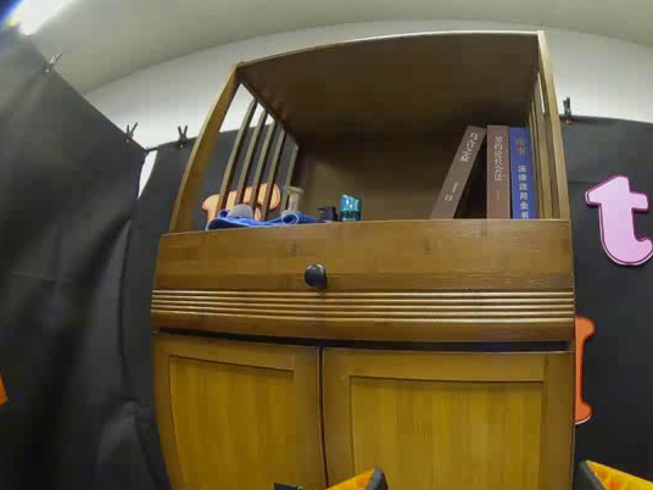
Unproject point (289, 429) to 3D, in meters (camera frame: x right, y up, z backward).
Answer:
(-0.063, -0.250, -0.439)

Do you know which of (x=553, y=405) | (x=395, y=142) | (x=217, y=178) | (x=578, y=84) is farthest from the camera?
(x=578, y=84)

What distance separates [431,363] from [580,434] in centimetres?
68.7

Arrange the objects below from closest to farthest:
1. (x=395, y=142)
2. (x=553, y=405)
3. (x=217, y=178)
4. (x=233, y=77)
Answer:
(x=553, y=405)
(x=233, y=77)
(x=395, y=142)
(x=217, y=178)

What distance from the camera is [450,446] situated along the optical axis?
1.189ft

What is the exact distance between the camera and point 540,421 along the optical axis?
0.33 metres

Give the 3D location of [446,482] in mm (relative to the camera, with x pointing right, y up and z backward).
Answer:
(112, -302, -351)

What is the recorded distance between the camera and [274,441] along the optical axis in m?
0.44

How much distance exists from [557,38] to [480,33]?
206.9cm

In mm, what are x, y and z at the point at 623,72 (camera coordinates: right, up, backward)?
(1613, 1284, -1644)

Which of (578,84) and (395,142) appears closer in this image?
(395,142)

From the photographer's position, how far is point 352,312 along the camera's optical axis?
43.4 centimetres

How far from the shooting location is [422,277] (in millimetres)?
421

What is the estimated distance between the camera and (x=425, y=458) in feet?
1.21

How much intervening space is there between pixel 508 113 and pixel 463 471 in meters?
0.80

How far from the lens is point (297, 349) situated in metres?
0.46

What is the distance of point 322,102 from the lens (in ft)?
2.86

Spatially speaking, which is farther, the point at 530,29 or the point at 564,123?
the point at 530,29

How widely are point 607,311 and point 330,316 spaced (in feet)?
2.53

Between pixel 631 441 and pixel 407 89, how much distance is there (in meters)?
1.11

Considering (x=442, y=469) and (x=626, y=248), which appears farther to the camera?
(x=626, y=248)

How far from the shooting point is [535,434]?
32.9cm

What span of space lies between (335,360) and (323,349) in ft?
0.07
